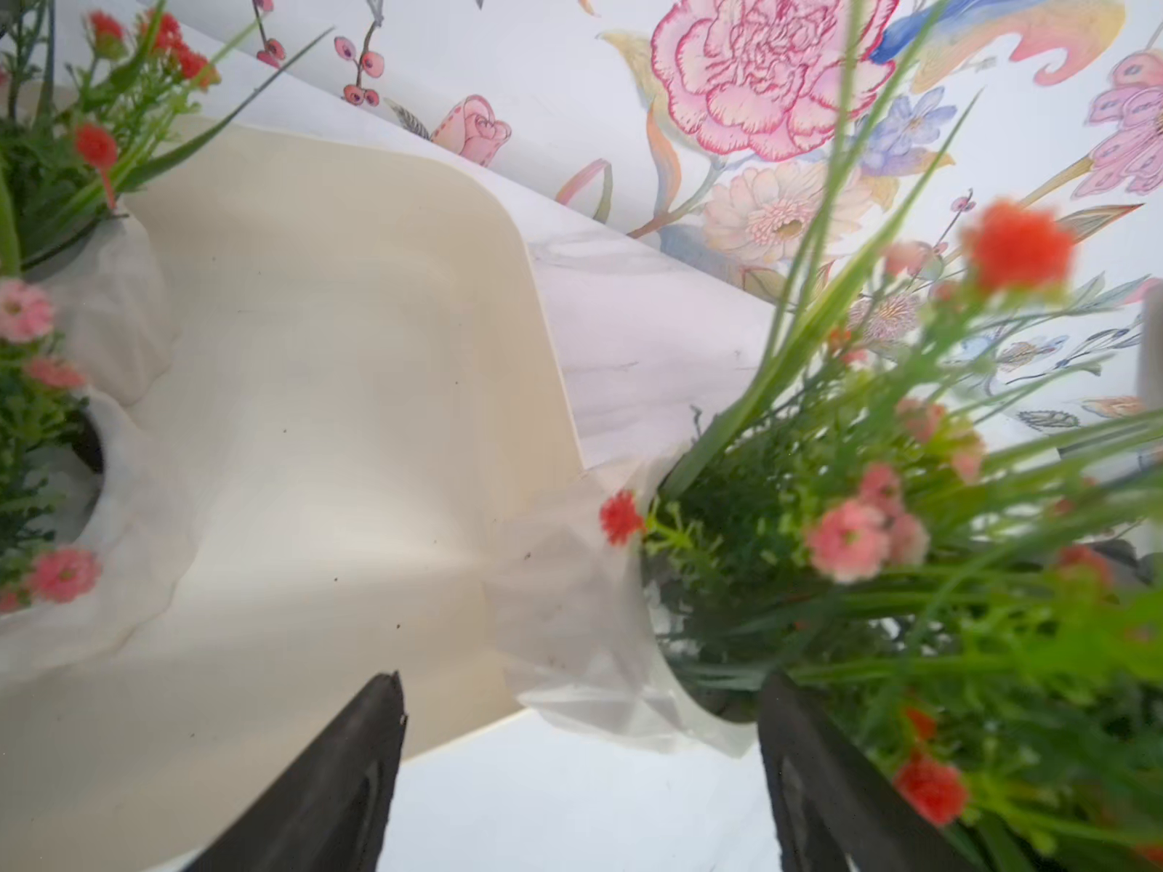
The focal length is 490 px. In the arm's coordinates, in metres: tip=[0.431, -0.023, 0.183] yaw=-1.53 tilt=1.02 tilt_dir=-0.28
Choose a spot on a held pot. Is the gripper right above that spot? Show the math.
Held pot: pixel (588, 640)
Spot straight below the gripper: (420, 699)
Gap right in the image: about 0.018 m
Gap up in the image: about 0.013 m
Image right, in the arm's axes = (cos(yaw), sin(yaw)) = (cos(-1.53), sin(-1.53)) = (0.041, -0.999)
Image up, in the arm's axes = (-sin(yaw), cos(yaw)) = (0.999, 0.041)
Move = gap right * image right + gap up * image up = 0.018 * (0.041, -0.999) + 0.013 * (0.999, 0.041) = (0.014, -0.017) m
Target = tip + move = (0.431, -0.023) + (0.014, -0.017) = (0.445, -0.040) m
Length of the move = sqrt(0.014^2 + (-0.017)^2) = 0.022 m
Lined up (within 0.02 m)? 0.022 >= 0.02, so no
